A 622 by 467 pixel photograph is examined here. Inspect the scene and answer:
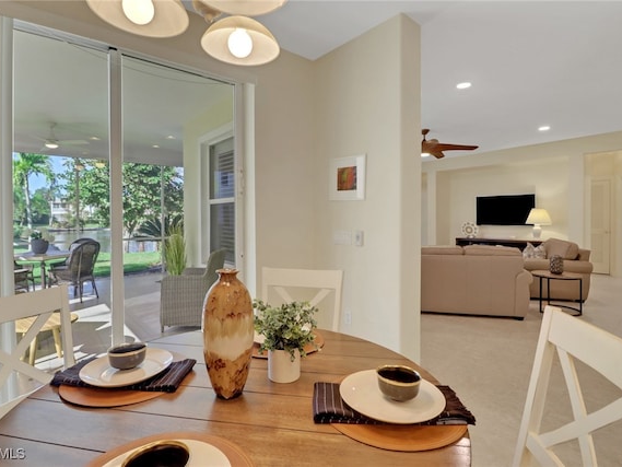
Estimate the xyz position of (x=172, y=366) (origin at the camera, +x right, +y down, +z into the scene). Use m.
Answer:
(-0.45, 0.43, 1.03)

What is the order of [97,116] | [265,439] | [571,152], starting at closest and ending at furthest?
[265,439] < [97,116] < [571,152]

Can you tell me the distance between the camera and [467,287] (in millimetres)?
4071

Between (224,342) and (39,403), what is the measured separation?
0.51m

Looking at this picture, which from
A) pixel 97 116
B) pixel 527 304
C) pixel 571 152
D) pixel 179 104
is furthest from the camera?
pixel 571 152

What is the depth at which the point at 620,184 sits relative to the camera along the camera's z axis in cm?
681

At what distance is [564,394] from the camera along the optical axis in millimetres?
2285

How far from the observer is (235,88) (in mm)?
2637

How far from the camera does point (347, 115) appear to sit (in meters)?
2.68

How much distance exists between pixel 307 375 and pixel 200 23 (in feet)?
7.97

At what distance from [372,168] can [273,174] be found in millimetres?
812

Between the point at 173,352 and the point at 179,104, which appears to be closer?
the point at 173,352

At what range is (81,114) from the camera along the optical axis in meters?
2.00

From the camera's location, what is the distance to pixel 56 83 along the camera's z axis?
1916 mm

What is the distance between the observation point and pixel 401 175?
7.43 ft

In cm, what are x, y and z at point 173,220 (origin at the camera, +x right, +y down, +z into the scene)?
(-102, -10, 238)

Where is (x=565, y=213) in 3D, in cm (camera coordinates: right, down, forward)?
(532, -41, 707)

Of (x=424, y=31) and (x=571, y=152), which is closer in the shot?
(x=424, y=31)

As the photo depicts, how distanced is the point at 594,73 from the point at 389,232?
300 centimetres

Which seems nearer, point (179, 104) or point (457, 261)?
point (179, 104)

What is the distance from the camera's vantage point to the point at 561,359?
0.90m

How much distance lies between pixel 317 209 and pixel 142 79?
1.67m

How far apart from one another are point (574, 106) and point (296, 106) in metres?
3.93
